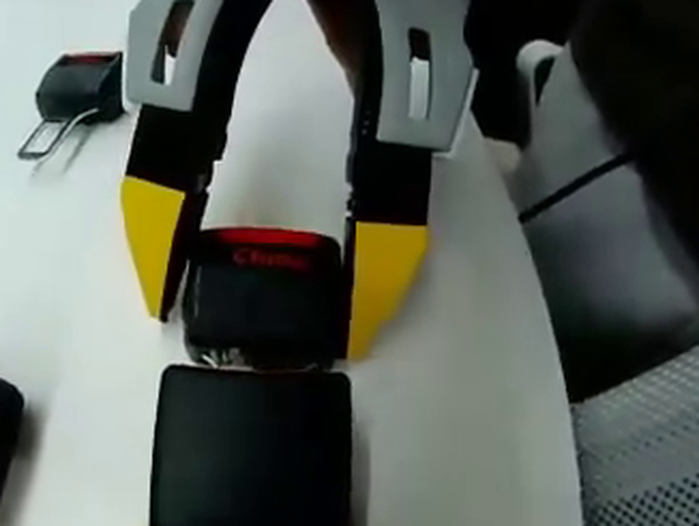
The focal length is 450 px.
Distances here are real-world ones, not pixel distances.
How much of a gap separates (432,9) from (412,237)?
0.07 m

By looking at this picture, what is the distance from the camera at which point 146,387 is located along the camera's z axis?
0.442 ft

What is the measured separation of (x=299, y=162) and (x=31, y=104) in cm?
17.2

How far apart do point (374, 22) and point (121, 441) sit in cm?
14.8

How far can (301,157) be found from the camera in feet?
0.69

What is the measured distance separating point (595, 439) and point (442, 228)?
0.11m

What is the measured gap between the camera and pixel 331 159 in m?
0.21

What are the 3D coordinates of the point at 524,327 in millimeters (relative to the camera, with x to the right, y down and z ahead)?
(74, 24, 179)

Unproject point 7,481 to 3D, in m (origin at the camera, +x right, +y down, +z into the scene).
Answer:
(-0.108, 0.071, 0.103)

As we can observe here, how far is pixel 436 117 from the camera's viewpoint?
0.401 ft

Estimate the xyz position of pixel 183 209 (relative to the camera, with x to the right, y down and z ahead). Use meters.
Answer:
(-0.048, -0.016, 0.127)

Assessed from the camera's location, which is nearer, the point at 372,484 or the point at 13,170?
the point at 372,484

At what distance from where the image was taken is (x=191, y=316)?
0.13 metres

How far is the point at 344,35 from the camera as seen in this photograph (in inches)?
5.93

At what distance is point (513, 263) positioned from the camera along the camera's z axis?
19.8 centimetres

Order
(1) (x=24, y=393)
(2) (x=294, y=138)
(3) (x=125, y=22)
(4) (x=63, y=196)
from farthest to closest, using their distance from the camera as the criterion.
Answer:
(3) (x=125, y=22) → (2) (x=294, y=138) → (4) (x=63, y=196) → (1) (x=24, y=393)

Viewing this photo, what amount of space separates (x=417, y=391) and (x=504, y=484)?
47 millimetres

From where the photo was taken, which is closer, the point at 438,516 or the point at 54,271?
the point at 438,516

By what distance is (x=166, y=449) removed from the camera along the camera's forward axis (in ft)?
0.31

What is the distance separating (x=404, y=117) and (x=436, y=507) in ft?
0.39

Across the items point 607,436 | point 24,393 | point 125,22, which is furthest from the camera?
point 125,22

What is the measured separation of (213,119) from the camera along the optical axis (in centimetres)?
12.8
